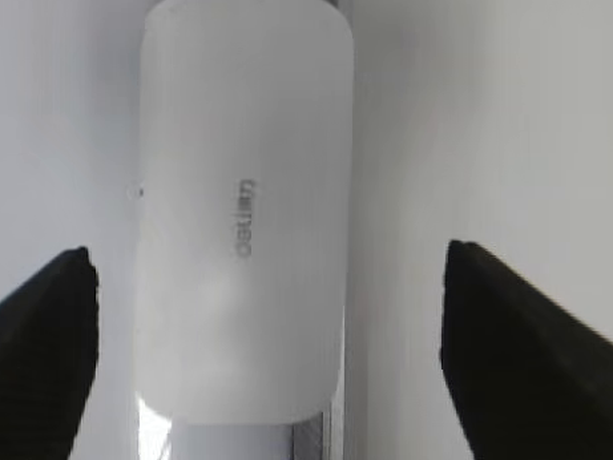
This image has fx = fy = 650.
Input: Gripper pointing at the eraser near [244, 224] with under 10mm of offset from its axis?
Output: Nope.
Input: What distance separates the eraser near [244, 224] from the camera?
Output: Roughly 196mm.
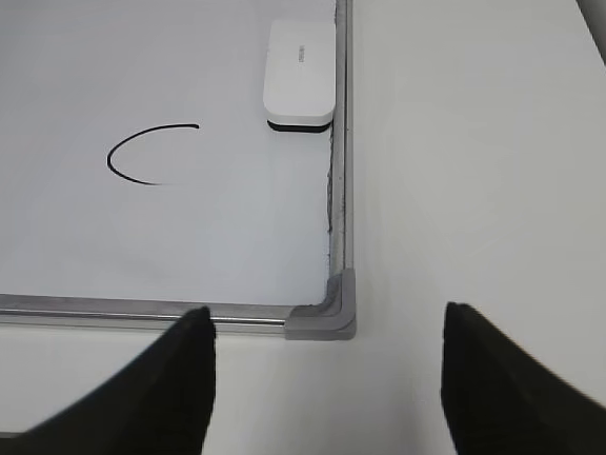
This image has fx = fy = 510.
Input: Gripper pointing at the eraser near [300, 72] with under 10mm of offset from its axis?
Output: Nope.
Input: What distance separates the eraser near [300, 72] from the camera?
Output: Roughly 452mm.
